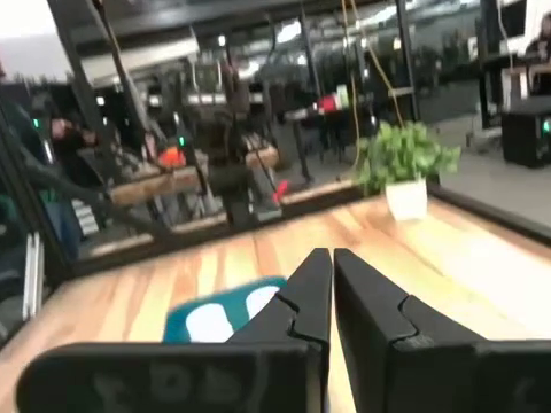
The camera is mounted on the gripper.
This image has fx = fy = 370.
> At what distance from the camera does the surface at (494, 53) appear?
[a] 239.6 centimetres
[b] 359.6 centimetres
b
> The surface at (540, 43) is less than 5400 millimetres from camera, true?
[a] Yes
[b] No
a
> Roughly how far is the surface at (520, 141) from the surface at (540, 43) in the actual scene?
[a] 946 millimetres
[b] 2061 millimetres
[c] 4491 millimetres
a
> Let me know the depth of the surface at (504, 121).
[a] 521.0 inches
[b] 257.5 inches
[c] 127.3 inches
c
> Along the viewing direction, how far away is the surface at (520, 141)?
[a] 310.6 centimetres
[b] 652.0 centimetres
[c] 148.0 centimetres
a
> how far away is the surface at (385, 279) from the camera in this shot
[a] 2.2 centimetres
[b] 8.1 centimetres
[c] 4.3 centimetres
b
